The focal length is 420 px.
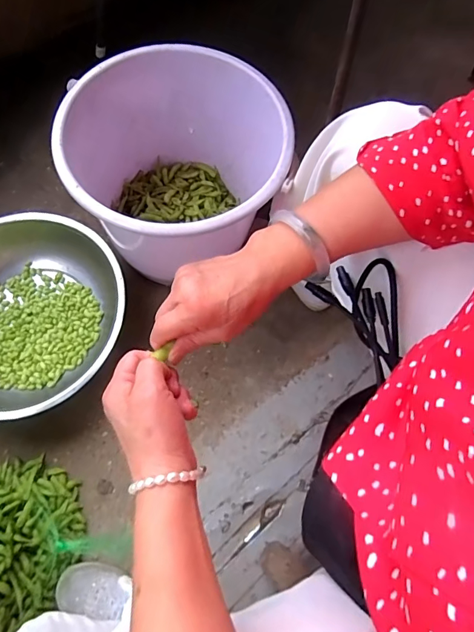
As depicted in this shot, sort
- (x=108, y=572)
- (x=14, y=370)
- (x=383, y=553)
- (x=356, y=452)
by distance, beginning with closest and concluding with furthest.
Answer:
1. (x=383, y=553)
2. (x=356, y=452)
3. (x=108, y=572)
4. (x=14, y=370)

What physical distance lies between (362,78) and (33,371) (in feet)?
3.266

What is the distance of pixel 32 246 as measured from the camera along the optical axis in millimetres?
740

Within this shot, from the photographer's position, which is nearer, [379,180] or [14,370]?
[379,180]

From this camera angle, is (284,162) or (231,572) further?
(231,572)

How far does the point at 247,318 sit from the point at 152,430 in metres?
0.110

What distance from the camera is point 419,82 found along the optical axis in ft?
3.301

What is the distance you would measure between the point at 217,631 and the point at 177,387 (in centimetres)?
15.4

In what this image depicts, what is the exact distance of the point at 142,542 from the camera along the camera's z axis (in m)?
0.282

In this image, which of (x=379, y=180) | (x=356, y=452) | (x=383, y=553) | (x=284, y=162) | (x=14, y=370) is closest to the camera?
(x=383, y=553)

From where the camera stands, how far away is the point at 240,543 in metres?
0.716

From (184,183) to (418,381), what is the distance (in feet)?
2.265

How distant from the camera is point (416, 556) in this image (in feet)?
0.712

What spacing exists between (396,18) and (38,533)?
142.1cm

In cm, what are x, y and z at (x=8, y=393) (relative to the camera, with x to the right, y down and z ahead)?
(-40.5, 13.1, 71.9)

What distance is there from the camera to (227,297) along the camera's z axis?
330mm

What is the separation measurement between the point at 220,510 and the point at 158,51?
740 millimetres

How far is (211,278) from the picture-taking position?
0.334m

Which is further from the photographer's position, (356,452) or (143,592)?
(356,452)

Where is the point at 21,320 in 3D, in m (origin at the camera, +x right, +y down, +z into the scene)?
(-0.417, 0.005, 0.770)

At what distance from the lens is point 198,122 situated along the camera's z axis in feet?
2.426

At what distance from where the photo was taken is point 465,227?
1.111 feet

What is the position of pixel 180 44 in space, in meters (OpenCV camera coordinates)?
(-0.091, -0.440, 0.611)
